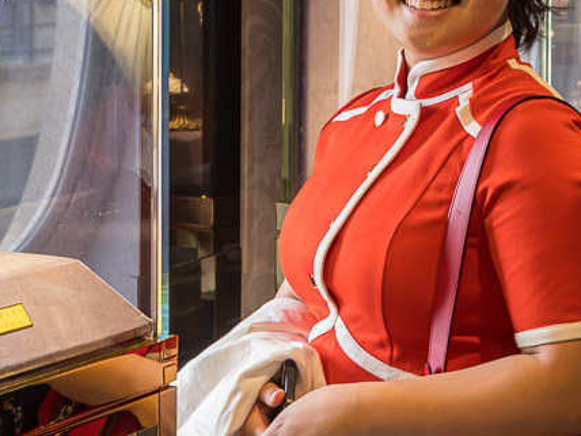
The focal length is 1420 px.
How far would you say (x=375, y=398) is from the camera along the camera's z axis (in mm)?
1433

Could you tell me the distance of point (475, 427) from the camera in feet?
4.64

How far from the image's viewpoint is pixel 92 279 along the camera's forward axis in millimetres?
1334

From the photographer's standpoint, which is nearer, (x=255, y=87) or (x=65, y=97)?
(x=65, y=97)

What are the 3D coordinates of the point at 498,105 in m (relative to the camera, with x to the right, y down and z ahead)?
(0.22, -0.12, 1.49)

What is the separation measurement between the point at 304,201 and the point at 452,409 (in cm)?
35

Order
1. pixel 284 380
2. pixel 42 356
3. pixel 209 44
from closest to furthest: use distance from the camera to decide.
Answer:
pixel 42 356
pixel 284 380
pixel 209 44

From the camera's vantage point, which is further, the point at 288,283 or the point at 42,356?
the point at 288,283

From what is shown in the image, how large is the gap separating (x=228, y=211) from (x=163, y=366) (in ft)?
2.86

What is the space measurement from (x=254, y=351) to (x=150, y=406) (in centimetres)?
17

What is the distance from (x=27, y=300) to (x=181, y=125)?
2.99 ft

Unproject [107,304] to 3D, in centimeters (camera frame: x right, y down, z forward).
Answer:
(-17, 8, 134)

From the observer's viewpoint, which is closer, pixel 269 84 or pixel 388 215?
pixel 388 215

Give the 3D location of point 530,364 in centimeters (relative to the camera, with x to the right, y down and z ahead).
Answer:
(24, 14, 141)

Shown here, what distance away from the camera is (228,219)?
2260 millimetres

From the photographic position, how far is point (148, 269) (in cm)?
138

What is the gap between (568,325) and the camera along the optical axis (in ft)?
4.61

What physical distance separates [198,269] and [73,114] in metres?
0.92

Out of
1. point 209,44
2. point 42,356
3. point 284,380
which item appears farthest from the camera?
point 209,44

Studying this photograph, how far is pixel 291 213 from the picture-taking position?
1.69 m

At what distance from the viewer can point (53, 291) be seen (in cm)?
130

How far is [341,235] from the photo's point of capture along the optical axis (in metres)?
1.54

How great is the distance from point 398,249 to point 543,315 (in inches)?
6.6
